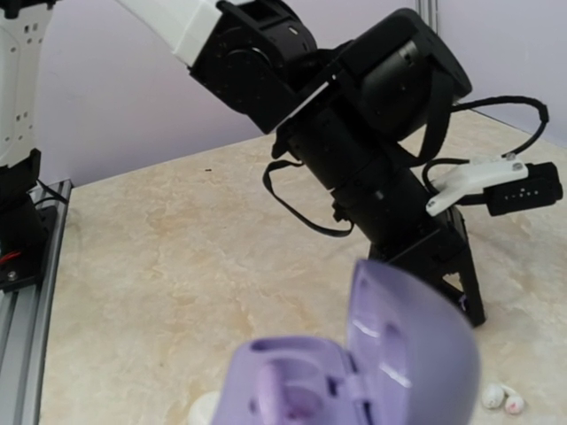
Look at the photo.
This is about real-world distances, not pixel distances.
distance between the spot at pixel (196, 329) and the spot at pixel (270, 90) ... 22.1 centimeters.
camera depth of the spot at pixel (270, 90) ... 27.9 centimeters.
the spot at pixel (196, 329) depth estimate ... 38.8 centimeters.
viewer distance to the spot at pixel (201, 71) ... 29.2 centimeters.
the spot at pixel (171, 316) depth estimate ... 40.8 centimeters.
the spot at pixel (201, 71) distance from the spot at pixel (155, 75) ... 49.4 centimeters.
